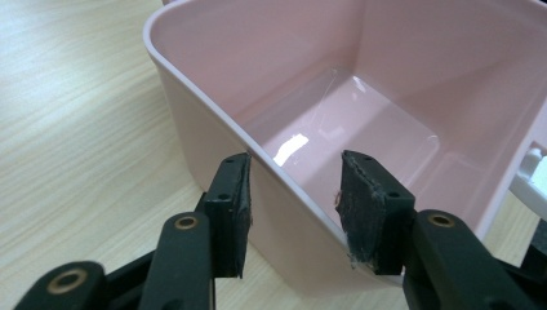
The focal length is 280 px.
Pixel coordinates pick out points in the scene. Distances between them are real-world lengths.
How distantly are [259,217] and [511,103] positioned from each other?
213mm

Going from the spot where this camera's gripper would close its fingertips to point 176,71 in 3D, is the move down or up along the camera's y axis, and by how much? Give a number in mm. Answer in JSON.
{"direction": "up", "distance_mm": 40}

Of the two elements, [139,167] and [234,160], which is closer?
[234,160]

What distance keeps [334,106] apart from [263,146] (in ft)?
0.288

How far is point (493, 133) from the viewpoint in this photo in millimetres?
224

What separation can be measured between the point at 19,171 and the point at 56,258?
3.16 inches

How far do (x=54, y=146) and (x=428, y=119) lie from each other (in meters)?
0.336

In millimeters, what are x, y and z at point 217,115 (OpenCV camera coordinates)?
(-20, -14, 100)

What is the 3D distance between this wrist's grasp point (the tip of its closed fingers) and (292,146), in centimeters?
13.5

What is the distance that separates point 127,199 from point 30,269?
6.9 centimetres

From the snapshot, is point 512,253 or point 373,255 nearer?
point 373,255

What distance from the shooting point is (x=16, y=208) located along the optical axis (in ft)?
0.654

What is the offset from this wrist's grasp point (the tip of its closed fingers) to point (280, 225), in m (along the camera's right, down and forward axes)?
(-0.006, 0.024, 0.012)

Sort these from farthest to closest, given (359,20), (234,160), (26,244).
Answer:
(359,20) → (26,244) → (234,160)

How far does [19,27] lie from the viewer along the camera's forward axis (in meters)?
0.291

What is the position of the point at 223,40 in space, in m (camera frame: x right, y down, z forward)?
(-0.034, -0.079, 0.192)

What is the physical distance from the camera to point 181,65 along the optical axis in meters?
0.179

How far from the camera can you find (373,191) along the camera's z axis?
7.4 cm

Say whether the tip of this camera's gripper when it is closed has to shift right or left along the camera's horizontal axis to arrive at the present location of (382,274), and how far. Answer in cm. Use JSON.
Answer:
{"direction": "right", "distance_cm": 1.9}

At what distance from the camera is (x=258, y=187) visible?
0.116 metres

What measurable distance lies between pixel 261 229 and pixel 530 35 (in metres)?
0.225

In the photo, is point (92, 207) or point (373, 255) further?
point (92, 207)

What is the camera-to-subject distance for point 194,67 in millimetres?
188

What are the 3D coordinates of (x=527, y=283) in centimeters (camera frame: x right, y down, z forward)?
(5.6, 2.8, 6.1)

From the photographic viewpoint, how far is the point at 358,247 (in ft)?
0.269

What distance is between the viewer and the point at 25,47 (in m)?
0.278

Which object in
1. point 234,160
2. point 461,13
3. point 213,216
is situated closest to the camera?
point 213,216
